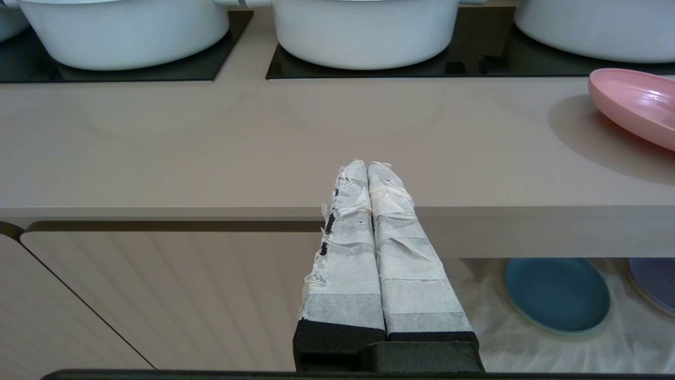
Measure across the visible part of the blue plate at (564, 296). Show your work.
Physical size ~ 18.9 cm
Edges: (508, 296), (610, 296)
Apparent size = 610 - 508 = 102 px
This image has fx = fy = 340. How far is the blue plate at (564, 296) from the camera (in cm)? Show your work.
Distance = focal length * physical size / apparent size = 340 * 18.9 / 102 = 63.0 cm
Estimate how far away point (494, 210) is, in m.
0.307
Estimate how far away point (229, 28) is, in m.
0.571
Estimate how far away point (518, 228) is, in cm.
32.1
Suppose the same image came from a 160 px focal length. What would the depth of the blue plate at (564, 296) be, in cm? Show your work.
Distance = focal length * physical size / apparent size = 160 * 18.9 / 102 = 29.6 cm
